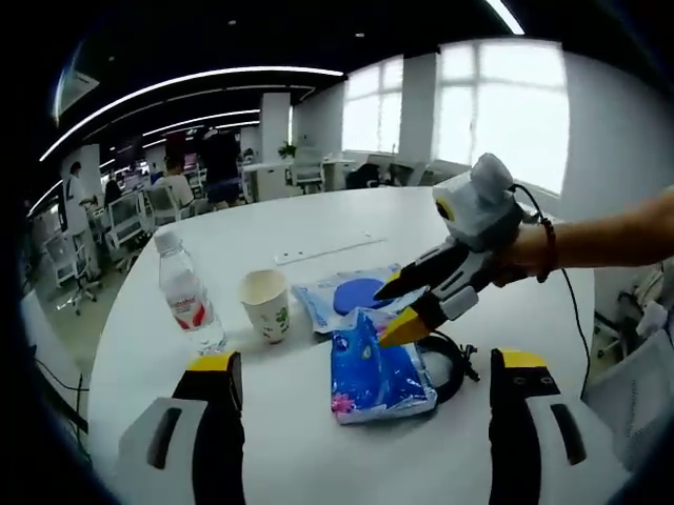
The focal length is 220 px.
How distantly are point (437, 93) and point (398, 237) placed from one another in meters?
2.830

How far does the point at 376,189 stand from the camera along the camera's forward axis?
1.183 metres

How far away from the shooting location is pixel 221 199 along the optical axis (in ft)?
6.730

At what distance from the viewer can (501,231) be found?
170 mm

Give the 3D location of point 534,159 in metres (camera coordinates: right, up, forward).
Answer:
(1.758, 1.005, 1.552)

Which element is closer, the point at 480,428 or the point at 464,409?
the point at 480,428

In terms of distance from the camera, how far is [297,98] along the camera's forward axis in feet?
16.117

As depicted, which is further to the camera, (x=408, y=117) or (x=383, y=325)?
(x=408, y=117)

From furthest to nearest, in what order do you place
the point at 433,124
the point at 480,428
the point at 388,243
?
the point at 433,124 > the point at 388,243 > the point at 480,428

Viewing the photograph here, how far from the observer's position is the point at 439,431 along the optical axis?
0.171 metres

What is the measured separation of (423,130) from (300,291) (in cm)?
304.4

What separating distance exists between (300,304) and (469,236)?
0.887 ft

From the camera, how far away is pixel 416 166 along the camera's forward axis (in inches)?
78.12

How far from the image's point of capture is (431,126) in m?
2.473

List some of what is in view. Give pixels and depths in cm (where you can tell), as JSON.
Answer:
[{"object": "white worktop", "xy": [316, 226], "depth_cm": 65.7}, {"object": "blue disc", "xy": [348, 295], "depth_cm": 35.4}, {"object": "paper cup", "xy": [265, 303], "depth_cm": 22.9}, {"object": "blue tissue pack", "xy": [377, 376], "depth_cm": 20.3}, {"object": "water bottle", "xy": [187, 293]}]

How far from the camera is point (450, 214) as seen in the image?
0.615ft

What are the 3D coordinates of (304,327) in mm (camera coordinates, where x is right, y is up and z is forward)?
(-78, -98, 304)

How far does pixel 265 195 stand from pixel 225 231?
2468mm
